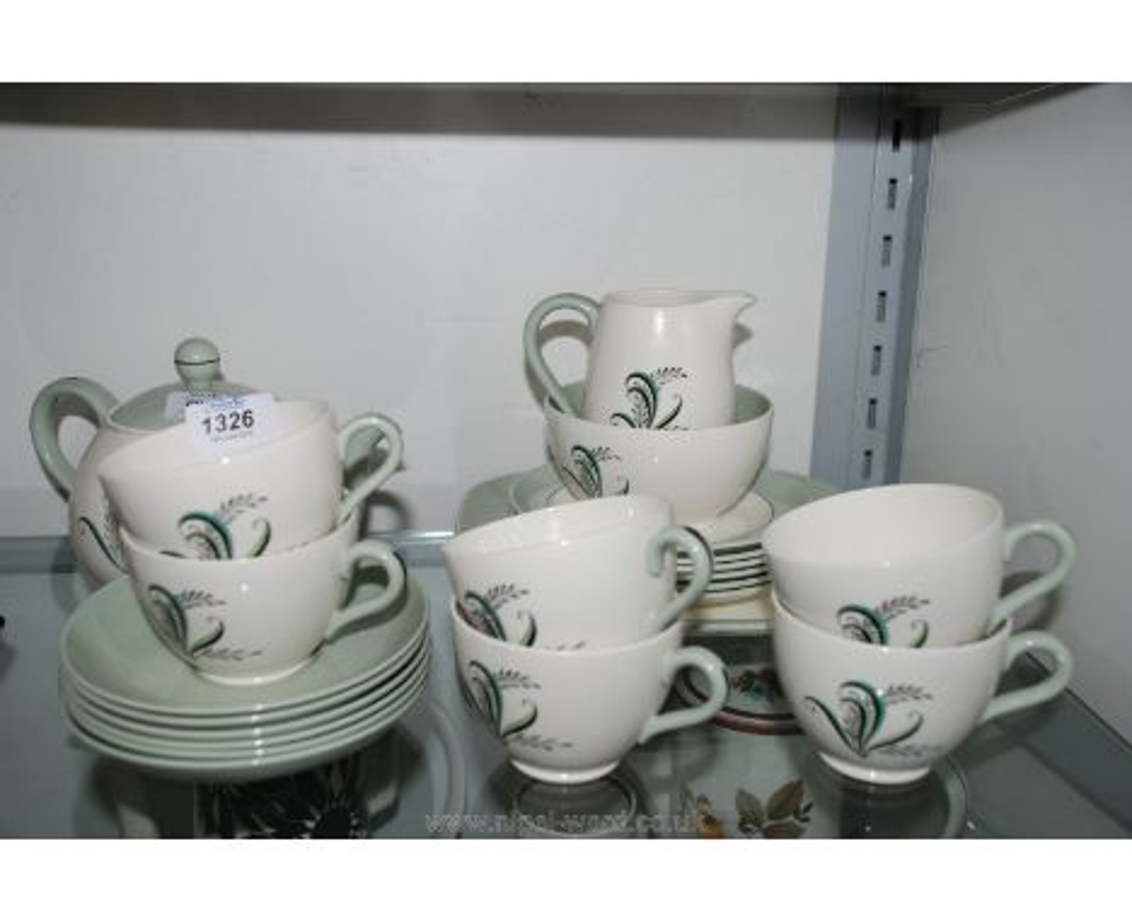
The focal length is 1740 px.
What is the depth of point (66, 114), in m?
0.838
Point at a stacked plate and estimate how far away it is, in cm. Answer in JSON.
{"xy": [233, 719], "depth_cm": 66.5}
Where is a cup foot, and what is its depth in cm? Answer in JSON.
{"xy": [876, 772], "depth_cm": 69.2}
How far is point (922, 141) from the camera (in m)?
0.862
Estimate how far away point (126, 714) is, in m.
0.669
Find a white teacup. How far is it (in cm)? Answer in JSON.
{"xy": [905, 564], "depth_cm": 64.7}
